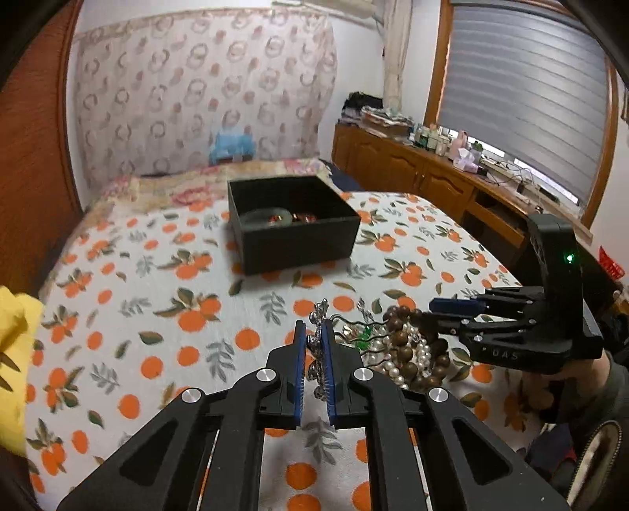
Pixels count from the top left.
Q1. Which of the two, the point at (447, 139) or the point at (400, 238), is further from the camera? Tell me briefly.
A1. The point at (447, 139), I'd say.

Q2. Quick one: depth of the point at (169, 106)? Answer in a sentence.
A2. It's about 134.1 centimeters away.

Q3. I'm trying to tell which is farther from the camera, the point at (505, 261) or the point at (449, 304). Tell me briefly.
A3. Looks like the point at (505, 261).

